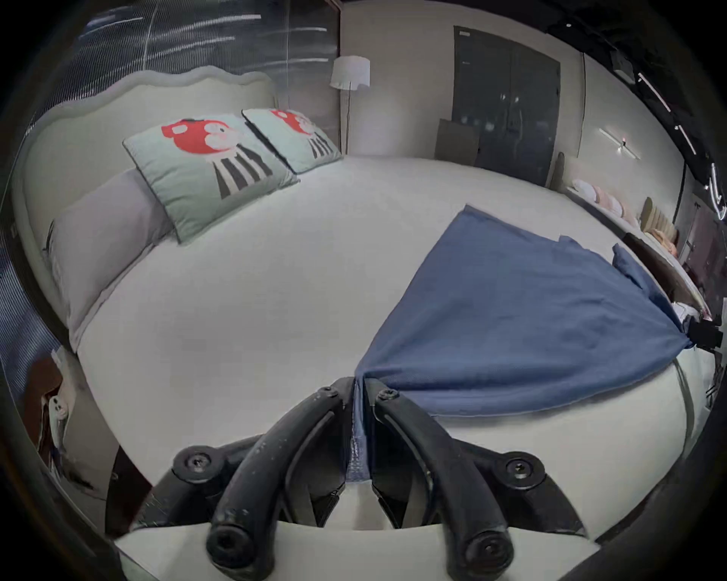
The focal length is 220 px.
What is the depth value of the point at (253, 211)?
Somewhere near 42.6 centimetres.
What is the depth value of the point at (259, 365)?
Somewhere near 16.7 centimetres.
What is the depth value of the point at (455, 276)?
Somewhere near 24.0 centimetres.
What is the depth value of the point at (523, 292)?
Somewhere near 21.5 centimetres.
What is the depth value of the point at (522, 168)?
Somewhere near 202.2 centimetres.
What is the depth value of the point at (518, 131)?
Somewhere near 172.1 centimetres.
